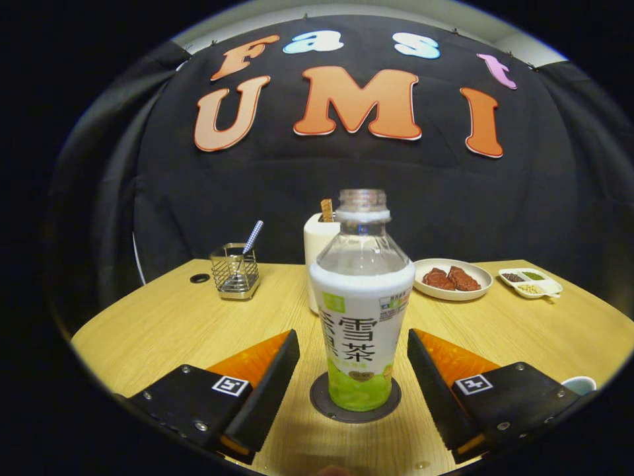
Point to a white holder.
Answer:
[318,245]

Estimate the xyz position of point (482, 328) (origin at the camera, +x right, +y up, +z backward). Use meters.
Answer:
(0.219, -0.143, -0.205)

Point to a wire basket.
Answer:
[234, 271]

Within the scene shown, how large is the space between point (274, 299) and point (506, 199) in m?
0.699

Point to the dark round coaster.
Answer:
(353, 417)

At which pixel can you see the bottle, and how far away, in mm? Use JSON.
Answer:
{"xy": [361, 297], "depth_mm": 82}

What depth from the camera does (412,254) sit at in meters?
0.540

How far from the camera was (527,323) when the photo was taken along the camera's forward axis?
182 millimetres

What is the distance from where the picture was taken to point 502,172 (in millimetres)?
444

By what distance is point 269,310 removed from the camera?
28.3 centimetres

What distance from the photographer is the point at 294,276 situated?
40.1 centimetres

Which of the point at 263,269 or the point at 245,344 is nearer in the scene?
the point at 245,344

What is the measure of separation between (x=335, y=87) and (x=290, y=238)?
19.41 inches

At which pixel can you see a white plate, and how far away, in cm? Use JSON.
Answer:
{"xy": [453, 291], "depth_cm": 27.9}

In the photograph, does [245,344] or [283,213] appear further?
[283,213]

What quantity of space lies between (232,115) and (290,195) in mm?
355

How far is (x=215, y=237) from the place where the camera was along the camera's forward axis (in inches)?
24.20

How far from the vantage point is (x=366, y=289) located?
8.1 cm

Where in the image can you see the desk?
[177, 324]

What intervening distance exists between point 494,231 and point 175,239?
1.043m

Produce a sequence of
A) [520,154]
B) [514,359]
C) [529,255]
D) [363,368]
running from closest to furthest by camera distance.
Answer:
[363,368] → [514,359] → [520,154] → [529,255]

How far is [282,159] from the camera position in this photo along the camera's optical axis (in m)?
0.520

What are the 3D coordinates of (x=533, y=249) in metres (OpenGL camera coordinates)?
(0.767, -0.037, -0.480)
